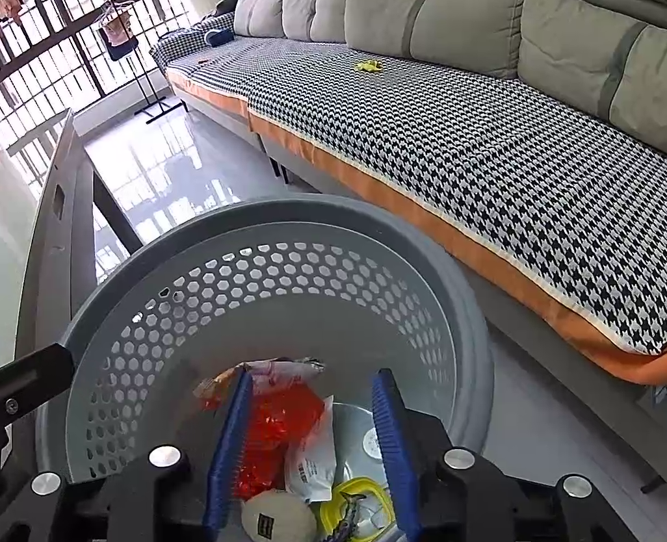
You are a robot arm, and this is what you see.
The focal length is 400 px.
Along the viewing direction, how far away is the spot at pixel (601, 329)?
Answer:
18.3 inches
need distance the spot at pixel (36, 277) to the spot at pixel (383, 212)
Answer:
12.0 inches
Along the camera's optical axis, how much farther is the spot at pixel (613, 185) than the spot at pixel (36, 277)?
Answer:
12.0 inches
The spot at pixel (354, 428) is how far from the camera?
Answer:
15.6 inches
